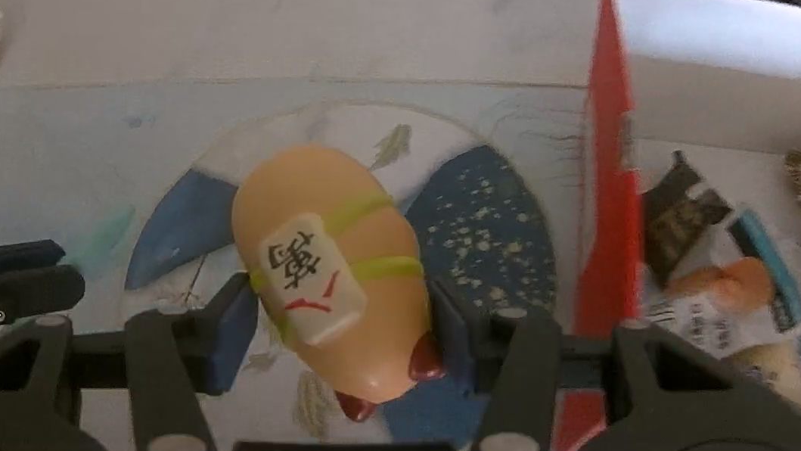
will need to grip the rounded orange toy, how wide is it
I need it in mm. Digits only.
39

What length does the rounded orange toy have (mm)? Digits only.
67

